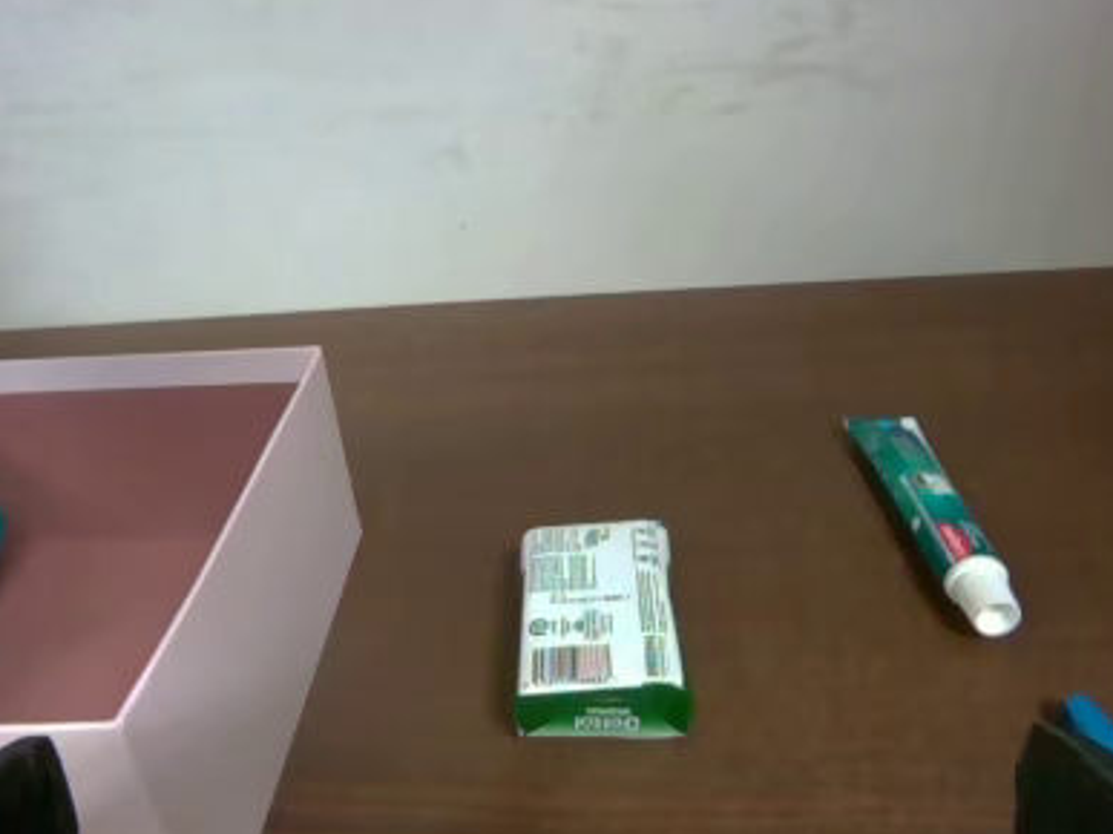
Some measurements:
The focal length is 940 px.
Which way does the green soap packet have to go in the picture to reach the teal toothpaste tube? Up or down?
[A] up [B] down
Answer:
[A] up
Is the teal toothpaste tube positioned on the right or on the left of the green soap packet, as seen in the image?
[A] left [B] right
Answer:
[B] right
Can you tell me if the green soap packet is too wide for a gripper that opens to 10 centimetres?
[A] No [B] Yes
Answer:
[A] No
